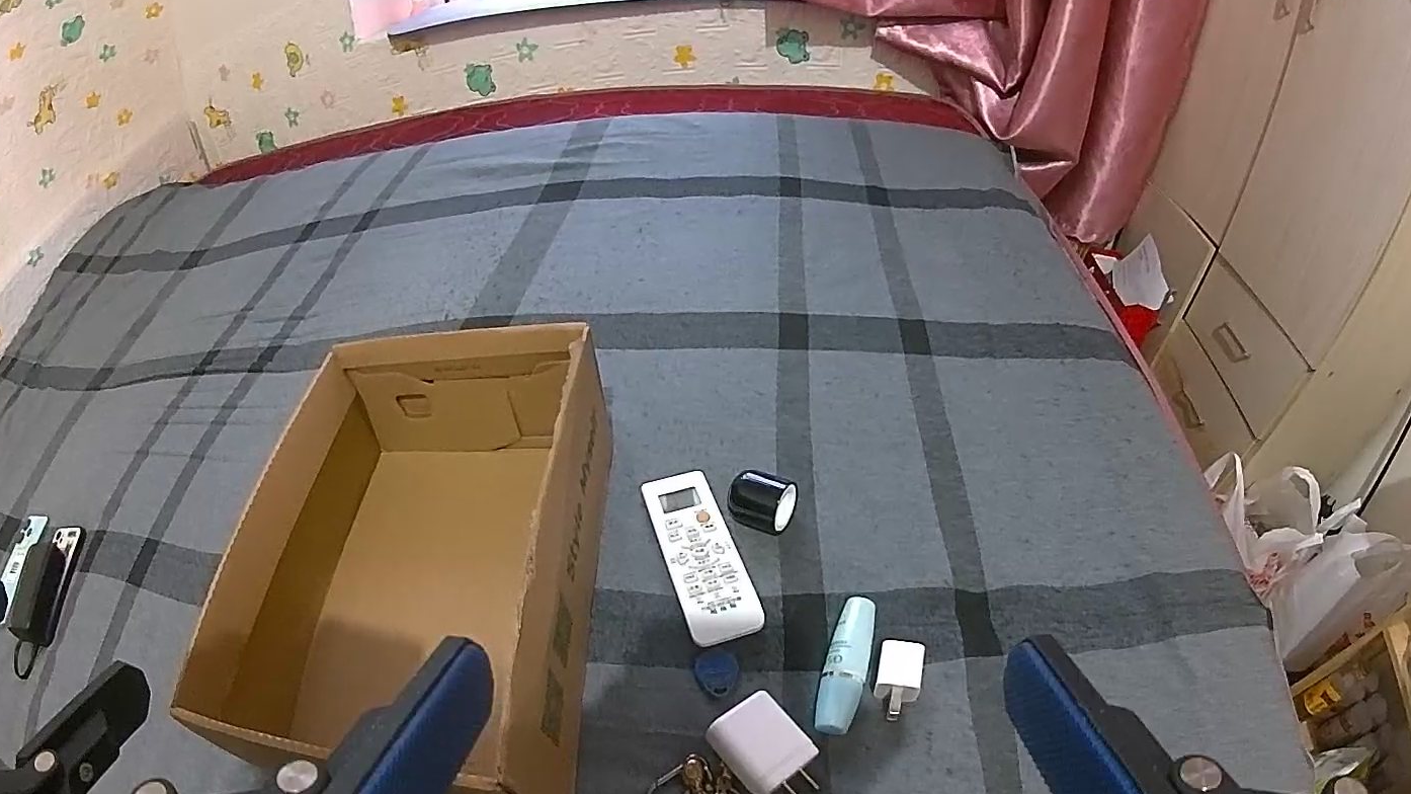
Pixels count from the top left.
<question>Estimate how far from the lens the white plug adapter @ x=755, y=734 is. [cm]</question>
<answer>About 31.7 centimetres.</answer>
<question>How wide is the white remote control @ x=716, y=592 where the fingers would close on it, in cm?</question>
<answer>About 4.6 centimetres.</answer>
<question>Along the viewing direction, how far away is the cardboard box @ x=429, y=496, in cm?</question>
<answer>About 44.3 centimetres.</answer>
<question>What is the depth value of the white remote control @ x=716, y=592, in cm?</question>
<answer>About 38.2 centimetres.</answer>
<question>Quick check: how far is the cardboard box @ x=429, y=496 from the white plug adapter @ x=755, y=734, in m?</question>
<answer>About 0.310 metres.</answer>
